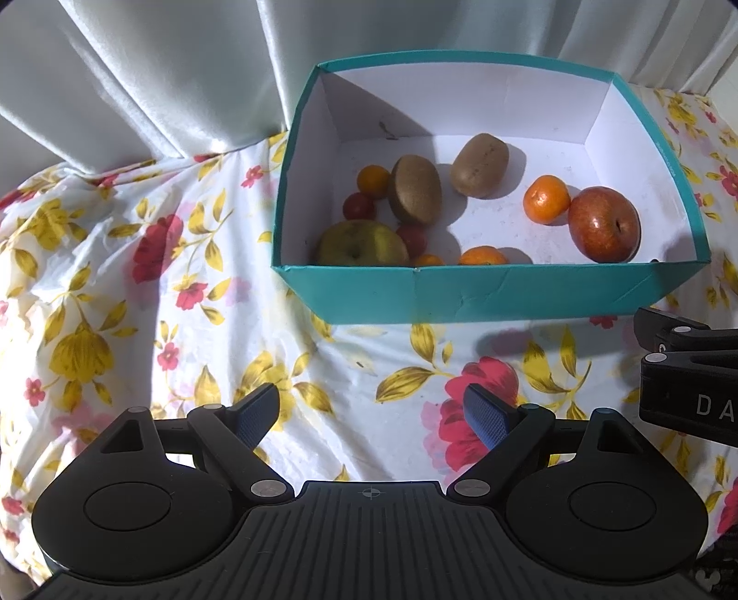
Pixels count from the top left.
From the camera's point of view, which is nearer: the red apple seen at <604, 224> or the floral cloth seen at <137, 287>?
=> red apple
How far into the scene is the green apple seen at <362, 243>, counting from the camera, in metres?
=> 0.239
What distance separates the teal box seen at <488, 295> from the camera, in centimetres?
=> 20.2
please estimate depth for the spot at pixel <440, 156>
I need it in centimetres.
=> 32.2
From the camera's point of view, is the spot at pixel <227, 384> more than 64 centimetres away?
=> no
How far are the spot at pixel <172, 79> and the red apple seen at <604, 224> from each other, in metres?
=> 0.407
